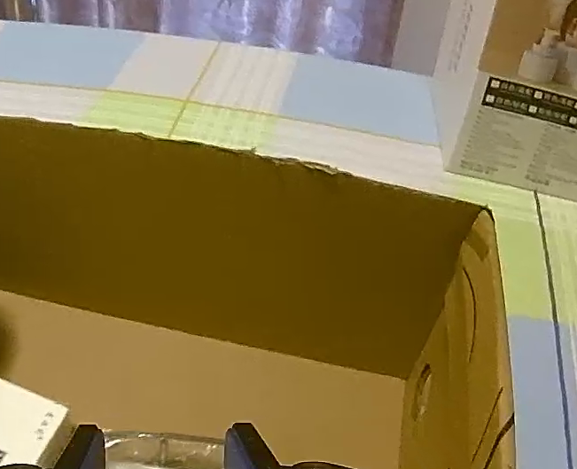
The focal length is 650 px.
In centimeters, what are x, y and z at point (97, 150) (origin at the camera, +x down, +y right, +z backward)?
(-3.5, -7.8, -26.9)

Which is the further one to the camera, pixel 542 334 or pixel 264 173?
pixel 542 334

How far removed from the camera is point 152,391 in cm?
31.1

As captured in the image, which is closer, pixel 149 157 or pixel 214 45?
pixel 149 157

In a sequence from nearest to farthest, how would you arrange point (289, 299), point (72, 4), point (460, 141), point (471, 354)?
point (471, 354) < point (289, 299) < point (460, 141) < point (72, 4)

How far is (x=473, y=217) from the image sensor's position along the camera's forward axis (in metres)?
0.267

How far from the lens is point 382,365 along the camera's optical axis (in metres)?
0.337

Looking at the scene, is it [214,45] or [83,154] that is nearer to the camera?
[83,154]

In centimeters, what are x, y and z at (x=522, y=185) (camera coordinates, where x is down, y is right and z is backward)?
(-3.8, 17.5, -48.1)

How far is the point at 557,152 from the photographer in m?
0.456

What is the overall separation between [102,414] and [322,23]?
1.220 metres

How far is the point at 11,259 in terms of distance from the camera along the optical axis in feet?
1.038

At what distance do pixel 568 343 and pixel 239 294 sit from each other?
0.207 metres

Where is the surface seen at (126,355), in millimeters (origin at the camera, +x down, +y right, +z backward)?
(59, -79, -322)

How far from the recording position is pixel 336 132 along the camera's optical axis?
48.9 centimetres

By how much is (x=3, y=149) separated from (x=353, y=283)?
0.165 m

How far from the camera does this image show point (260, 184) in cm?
27.2

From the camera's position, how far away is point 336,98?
524 millimetres

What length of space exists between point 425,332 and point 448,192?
0.564 ft

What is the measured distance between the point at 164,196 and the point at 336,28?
1.198 metres

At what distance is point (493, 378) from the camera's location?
0.683 ft

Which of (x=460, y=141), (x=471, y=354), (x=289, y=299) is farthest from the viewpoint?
(x=460, y=141)

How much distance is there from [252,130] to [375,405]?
222 mm
